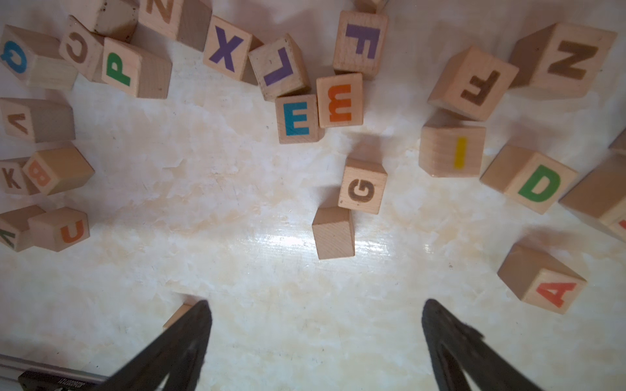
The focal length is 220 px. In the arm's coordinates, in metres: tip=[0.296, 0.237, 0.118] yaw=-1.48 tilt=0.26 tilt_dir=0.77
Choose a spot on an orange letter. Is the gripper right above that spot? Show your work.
Orange letter: at (337, 103)
Spot straight below the gripper: (331, 233)
Gap right in the image ≈ 0.002 m
Gap up in the image ≈ 0.087 m
Image right, in the arm's axes = (cos(yaw), sin(yaw)) = (cos(-1.48), sin(-1.48)) = (0.091, -0.996)
Image up, in the arm's axes = (-sin(yaw), cos(yaw)) = (0.996, 0.091)
Move = gap right × image right + gap up × image up = 0.002 × (0.091, -0.996) + 0.087 × (0.996, 0.091) = (0.087, 0.006) m
New position = tip + move = (0.296, 0.237) + (0.087, 0.006) = (0.383, 0.243) m
Length of the move = √(0.087² + 0.006²) = 0.087 m
Lined up (within 0.02 m)? 0.087 ≥ 0.02, so no
